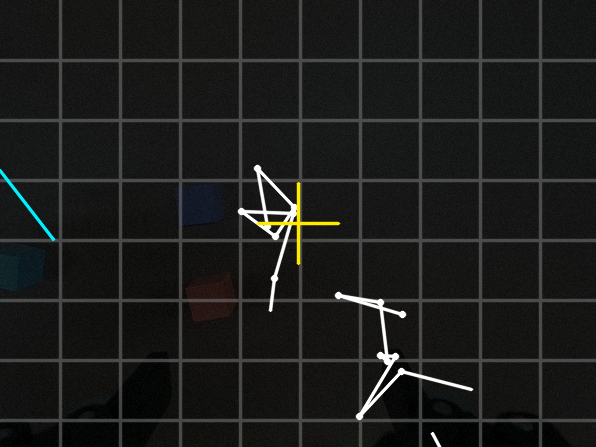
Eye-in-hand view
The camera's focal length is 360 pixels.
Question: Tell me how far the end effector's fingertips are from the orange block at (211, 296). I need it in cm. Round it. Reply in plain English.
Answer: My estimate: 45 cm.

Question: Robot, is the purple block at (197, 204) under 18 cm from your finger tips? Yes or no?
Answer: No

